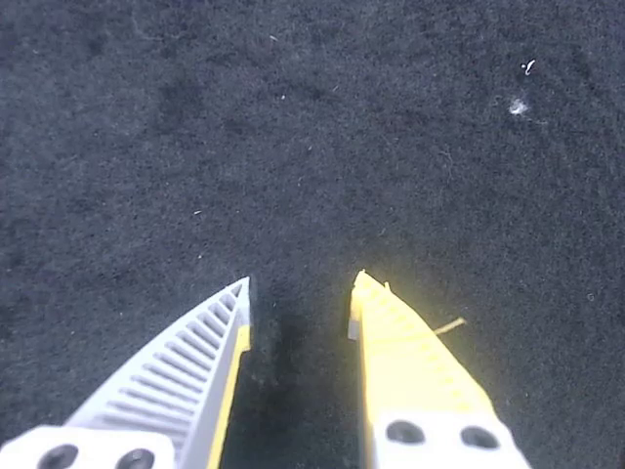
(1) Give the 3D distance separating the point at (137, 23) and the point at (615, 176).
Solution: 0.204m
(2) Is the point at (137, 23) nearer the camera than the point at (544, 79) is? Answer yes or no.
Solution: Yes
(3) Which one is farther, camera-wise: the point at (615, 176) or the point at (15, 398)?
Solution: The point at (615, 176)
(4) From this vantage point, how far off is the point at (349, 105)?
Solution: 0.163m
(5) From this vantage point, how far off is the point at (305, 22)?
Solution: 0.159m
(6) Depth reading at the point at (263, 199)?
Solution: 0.154m
